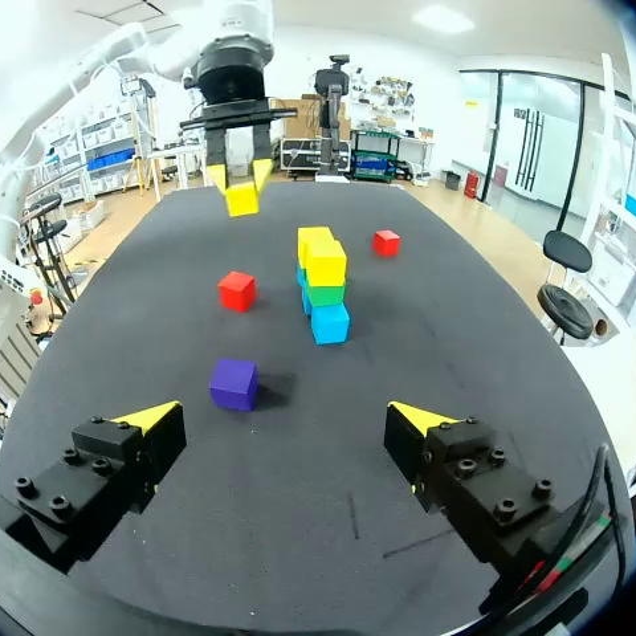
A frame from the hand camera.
Edge to edge, the red cube at x=236, y=290 spans 4.0 cm.
The straight-line distance between the purple cube at x=235, y=382 and the red cube at x=236, y=290 is 11.6 cm.
For the red cube at x=236, y=290 versus the purple cube at x=235, y=382, the deeper object is the red cube.
